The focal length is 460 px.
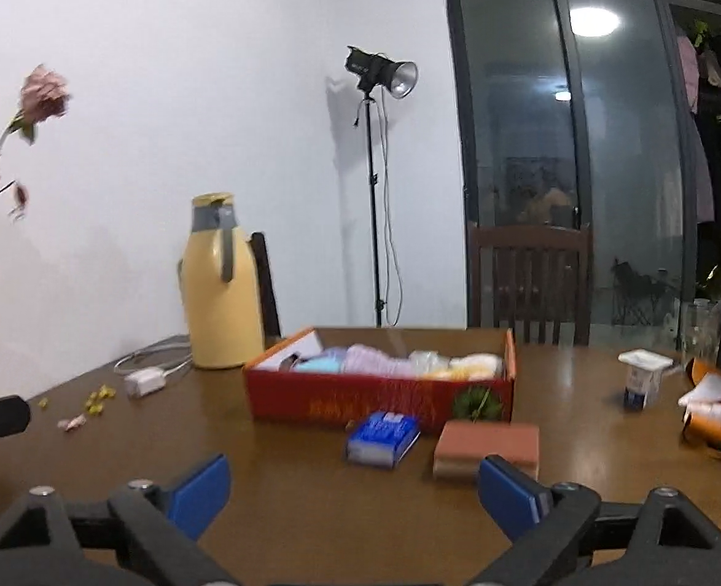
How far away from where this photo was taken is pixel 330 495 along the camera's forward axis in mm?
383

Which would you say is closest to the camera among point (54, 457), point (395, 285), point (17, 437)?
point (54, 457)

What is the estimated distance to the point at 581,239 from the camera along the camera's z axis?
1292 mm

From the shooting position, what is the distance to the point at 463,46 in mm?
2053

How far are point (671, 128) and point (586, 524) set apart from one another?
2.466 m

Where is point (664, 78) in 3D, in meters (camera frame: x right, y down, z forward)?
(1.521, -1.151, 1.754)

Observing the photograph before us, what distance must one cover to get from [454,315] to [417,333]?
1524 millimetres

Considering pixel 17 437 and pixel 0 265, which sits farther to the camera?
pixel 0 265

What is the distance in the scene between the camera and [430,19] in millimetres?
1984

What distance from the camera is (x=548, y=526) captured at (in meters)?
0.071

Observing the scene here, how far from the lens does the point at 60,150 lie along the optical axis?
29.42 inches

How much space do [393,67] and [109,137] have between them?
1.303m

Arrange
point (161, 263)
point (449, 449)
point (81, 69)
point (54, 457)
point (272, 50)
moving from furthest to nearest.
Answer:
1. point (272, 50)
2. point (161, 263)
3. point (81, 69)
4. point (54, 457)
5. point (449, 449)

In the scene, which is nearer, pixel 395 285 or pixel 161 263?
pixel 161 263

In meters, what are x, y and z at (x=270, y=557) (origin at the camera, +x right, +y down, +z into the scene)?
(-0.069, 0.199, 0.299)

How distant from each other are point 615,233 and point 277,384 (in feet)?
6.771

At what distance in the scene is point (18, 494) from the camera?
36.3 centimetres

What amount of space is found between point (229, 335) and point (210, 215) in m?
0.217

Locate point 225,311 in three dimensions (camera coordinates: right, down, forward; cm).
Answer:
(-23.6, 2.9, 77.3)

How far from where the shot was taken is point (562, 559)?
0.207 feet

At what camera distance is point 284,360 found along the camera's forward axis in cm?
64.9

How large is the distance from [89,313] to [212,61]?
0.865m

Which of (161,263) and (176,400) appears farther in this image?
(161,263)
